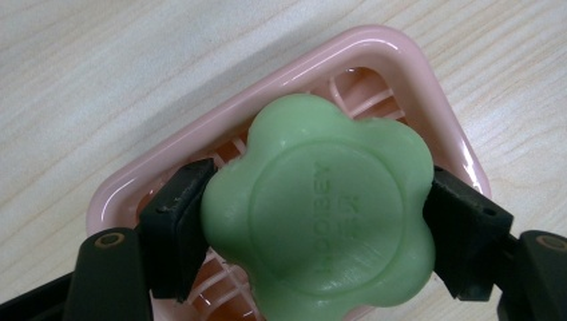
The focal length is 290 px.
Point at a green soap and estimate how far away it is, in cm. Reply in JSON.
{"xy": [312, 206], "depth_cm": 7.0}
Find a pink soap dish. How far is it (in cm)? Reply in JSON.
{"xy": [367, 70], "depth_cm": 11.0}
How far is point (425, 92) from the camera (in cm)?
9.6
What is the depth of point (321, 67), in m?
0.094
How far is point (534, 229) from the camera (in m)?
0.135
